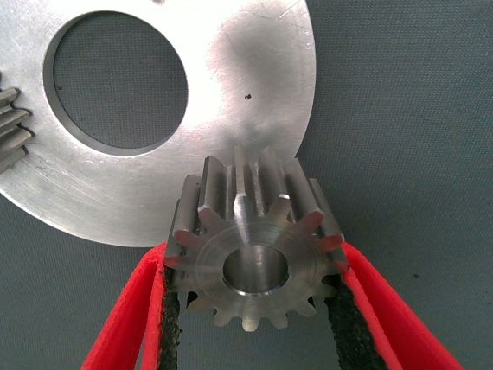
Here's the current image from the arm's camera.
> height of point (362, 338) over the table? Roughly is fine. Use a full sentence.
Relative to the table, the height of point (362, 338) is 7cm.
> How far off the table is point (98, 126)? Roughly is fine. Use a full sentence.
Measured up from the table, point (98, 126) is at 0cm.
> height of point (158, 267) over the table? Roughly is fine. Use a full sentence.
Measured up from the table, point (158, 267) is at 6cm.
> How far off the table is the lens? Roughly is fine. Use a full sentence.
The lens's height over the table is 12cm.
